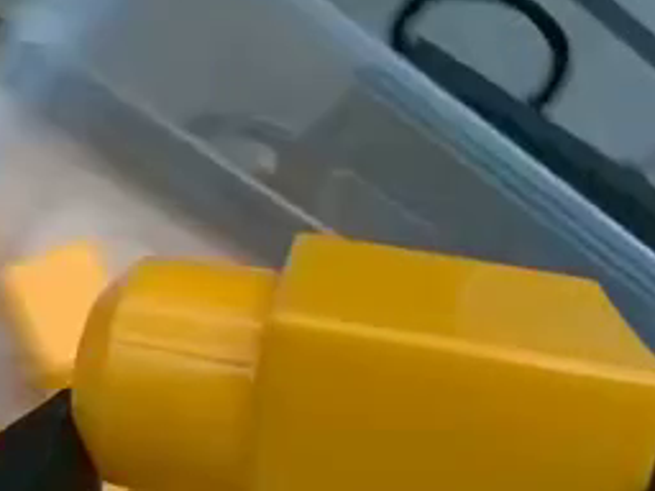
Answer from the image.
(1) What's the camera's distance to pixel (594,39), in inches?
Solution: I'd estimate 59.5 in.
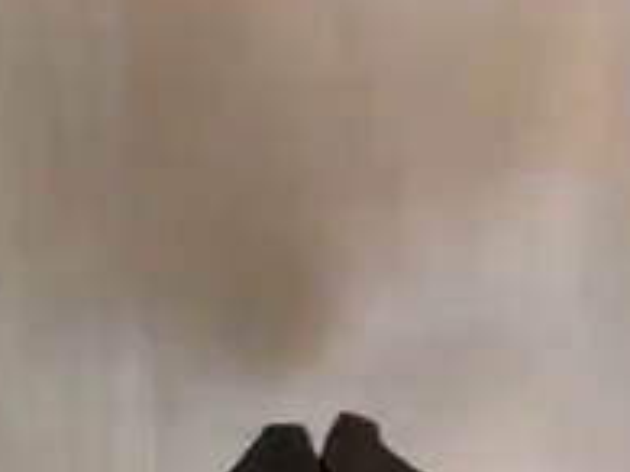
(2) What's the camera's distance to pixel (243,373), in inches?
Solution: I'd estimate 4.7 in.
